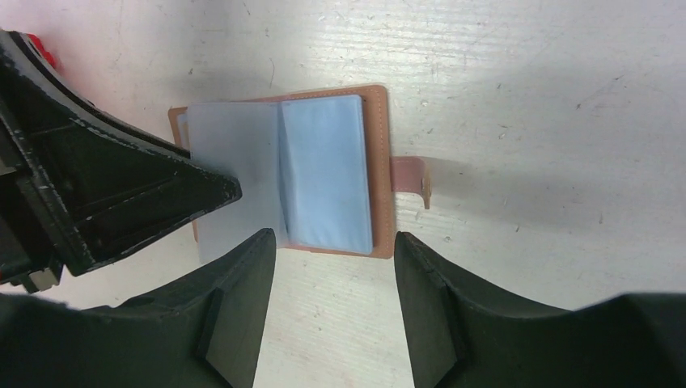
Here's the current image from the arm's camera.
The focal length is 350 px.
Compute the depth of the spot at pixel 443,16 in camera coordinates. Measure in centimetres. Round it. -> The camera is 18 centimetres from the spot at pixel 443,16.
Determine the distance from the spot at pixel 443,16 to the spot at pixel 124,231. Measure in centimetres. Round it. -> Around 19 centimetres.
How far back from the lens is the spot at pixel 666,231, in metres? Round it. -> It's roughly 0.17 metres from the lens.
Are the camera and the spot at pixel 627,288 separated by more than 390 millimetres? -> nope
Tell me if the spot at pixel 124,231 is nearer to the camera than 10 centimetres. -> nope
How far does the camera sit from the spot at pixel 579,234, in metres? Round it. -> The camera is 0.18 metres from the spot at pixel 579,234.
